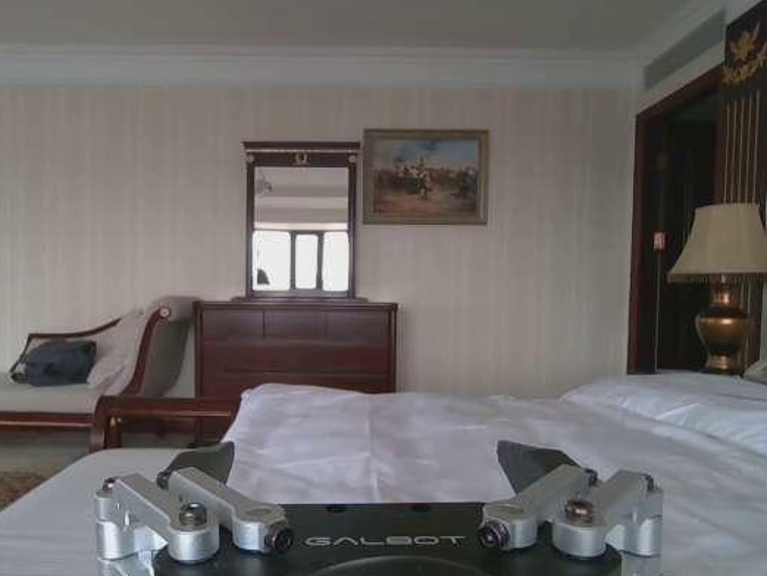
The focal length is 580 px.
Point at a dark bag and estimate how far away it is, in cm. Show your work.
Position in the image: (58, 363)
Edges: (52, 340), (52, 384)
Apparent span = 384 - 340 = 44 px
Real span: about 25.8 cm
Depth = focal length * real span / apparent span = 580 * 25.8 / 44 = 340.1 cm
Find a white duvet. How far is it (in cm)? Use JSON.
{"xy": [717, 441], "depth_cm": 117.2}
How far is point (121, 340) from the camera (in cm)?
331.4
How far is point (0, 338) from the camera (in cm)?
376.4
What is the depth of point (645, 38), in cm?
347.0
